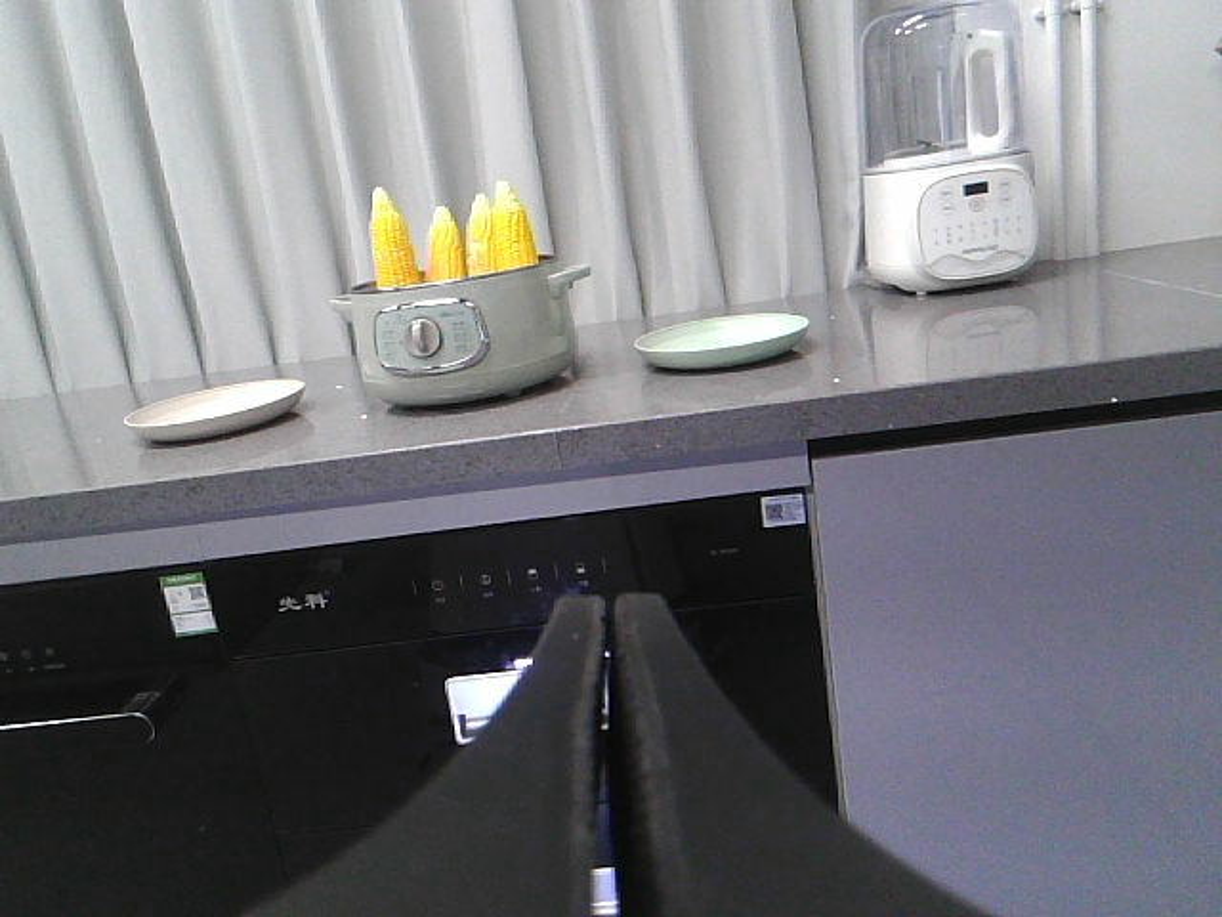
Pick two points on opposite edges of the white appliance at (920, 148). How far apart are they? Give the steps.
Actual span ≈ 22.4 cm
Opposite edges: (865, 154), (1021, 138)
Span in the image = √((1021 - 865)² + (154 - 138)²) = 157 px
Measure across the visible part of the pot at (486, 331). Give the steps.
Actual span ≈ 23.4 cm
Opposite edges: (358, 352), (571, 318)
Span in the image = √((571 - 358)² + (352 - 318)²) = 216 px
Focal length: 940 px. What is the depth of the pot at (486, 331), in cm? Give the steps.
Distance from the camera = focal length × actual span / span in the image = 940 × 23.4 / 216 = 101.8 cm
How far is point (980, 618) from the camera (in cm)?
91.2
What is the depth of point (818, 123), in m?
1.391
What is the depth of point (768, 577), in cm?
91.6
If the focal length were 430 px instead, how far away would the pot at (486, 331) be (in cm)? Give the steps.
Distance from the camera = focal length × actual span / span in the image = 430 × 23.4 / 216 = 46.6 cm
